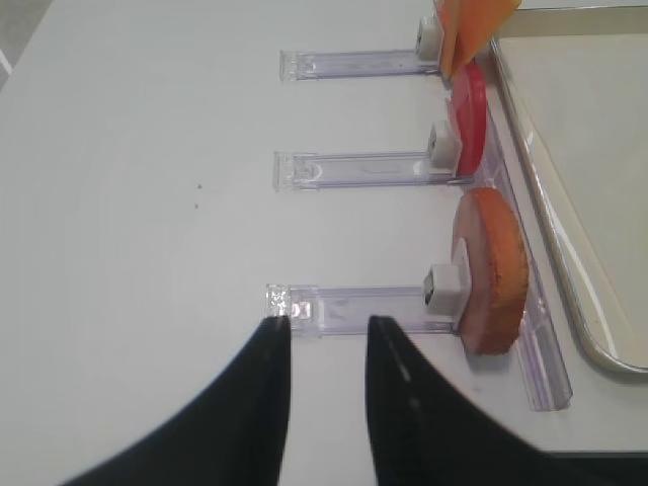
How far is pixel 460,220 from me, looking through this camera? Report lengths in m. approx. 0.310 m
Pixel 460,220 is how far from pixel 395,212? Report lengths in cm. approx. 6.9 cm
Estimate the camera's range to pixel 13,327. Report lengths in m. approx. 0.319 m
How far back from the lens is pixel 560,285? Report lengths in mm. approx. 338 mm
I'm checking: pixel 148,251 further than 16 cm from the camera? yes
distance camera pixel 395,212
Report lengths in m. approx. 0.370 m
